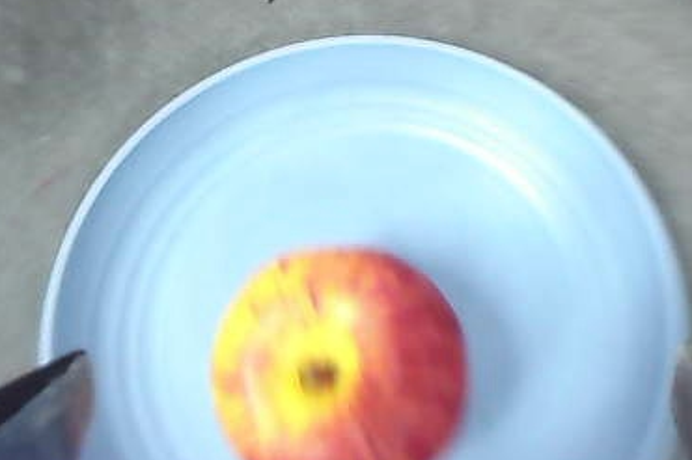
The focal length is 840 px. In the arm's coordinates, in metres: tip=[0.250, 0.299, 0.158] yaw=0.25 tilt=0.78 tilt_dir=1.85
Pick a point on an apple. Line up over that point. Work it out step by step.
Apple: at (338, 371)
Going straight down, the gripper lands at: (396, 448)
Gap right in the image ≈ -0.015 m
Gap up in the image ≈ 0.018 m
Image right, in the arm's axes = (cos(yaw), sin(yaw)) = (cos(0.25), sin(0.25)) = (0.969, 0.247)
Image up, in the arm's axes = (-sin(yaw), cos(yaw)) = (-0.247, 0.969)
Move = gap right × image right + gap up × image up = -0.015 × (0.969, 0.247) + 0.018 × (-0.247, 0.969) = (-0.019, 0.014) m
Target = tip + move = (0.250, 0.299) + (-0.019, 0.014) = (0.231, 0.313) m
Distance to move = √((-0.019)² + 0.014²) = 0.024 m
Lined up already (within 0.02 m)? 0.024 ≥ 0.02, so no
